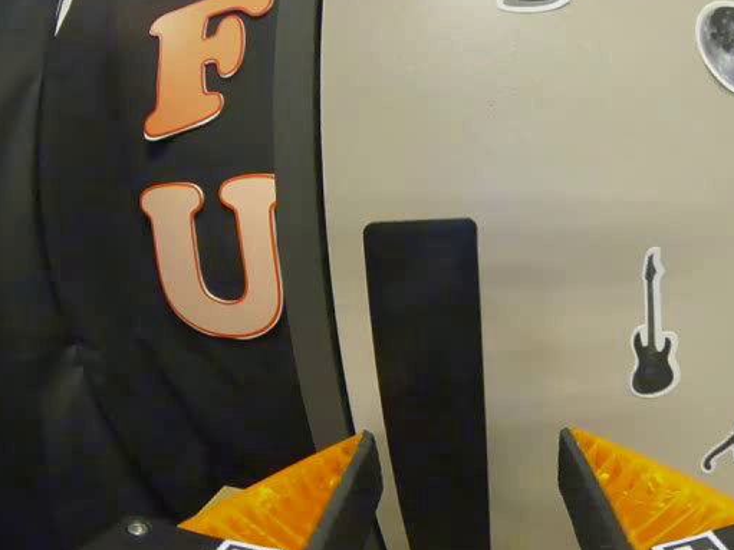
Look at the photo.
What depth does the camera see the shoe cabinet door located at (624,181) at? About 13.6cm.
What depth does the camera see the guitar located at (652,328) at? About 14.4cm.
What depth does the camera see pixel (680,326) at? About 14.2cm.
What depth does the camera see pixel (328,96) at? About 14.9cm.
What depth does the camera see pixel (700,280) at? About 13.7cm.
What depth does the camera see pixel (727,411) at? About 14.4cm.
